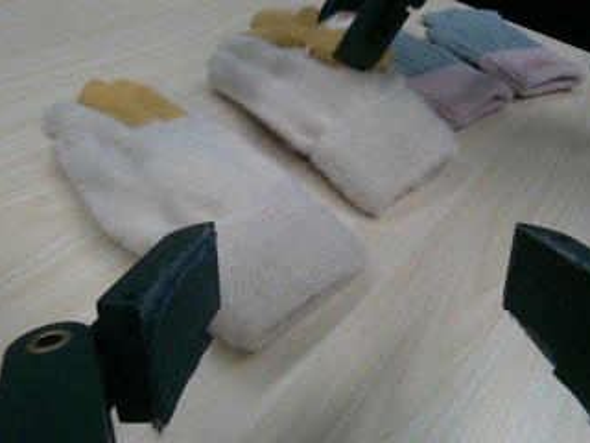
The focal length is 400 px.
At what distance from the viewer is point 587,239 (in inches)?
8.24

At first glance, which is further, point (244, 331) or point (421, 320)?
point (421, 320)

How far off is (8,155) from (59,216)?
0.191 feet

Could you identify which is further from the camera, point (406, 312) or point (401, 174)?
point (401, 174)

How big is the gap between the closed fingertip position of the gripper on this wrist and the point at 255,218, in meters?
0.07

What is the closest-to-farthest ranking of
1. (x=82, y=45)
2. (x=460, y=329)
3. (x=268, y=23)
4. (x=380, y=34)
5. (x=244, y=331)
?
(x=244, y=331), (x=460, y=329), (x=380, y=34), (x=268, y=23), (x=82, y=45)

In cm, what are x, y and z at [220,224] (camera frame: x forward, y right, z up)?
(17.3, -3.1, -0.1)

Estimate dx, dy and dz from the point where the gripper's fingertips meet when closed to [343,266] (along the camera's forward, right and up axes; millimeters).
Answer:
(52, 1, -11)

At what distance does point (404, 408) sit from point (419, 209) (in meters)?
0.11

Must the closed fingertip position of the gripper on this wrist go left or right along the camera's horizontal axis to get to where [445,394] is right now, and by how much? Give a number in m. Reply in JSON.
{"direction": "right", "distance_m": 0.039}

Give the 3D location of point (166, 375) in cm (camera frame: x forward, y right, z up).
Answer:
(7.2, -2.2, -2.7)

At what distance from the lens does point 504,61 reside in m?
0.31

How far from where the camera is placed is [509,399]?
0.15 m

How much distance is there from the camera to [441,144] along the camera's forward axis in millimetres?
227

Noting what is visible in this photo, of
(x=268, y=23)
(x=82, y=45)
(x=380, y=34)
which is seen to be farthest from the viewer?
(x=82, y=45)

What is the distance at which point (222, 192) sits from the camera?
0.18 metres

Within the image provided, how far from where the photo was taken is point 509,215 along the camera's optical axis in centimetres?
21.8

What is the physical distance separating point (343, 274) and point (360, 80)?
120mm

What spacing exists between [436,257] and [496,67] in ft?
0.68

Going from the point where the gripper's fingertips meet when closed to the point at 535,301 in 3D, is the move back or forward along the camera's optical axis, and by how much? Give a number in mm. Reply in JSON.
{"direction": "back", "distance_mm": 29}

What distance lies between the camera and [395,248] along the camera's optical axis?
198 millimetres

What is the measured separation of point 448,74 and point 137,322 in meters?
0.29

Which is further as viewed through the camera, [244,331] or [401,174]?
[401,174]

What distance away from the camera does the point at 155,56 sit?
12.08 inches

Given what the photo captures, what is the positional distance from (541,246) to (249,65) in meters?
0.21

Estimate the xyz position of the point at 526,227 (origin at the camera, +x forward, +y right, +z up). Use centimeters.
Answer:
(8.7, 5.3, -0.1)

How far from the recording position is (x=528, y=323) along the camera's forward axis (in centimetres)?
8.6
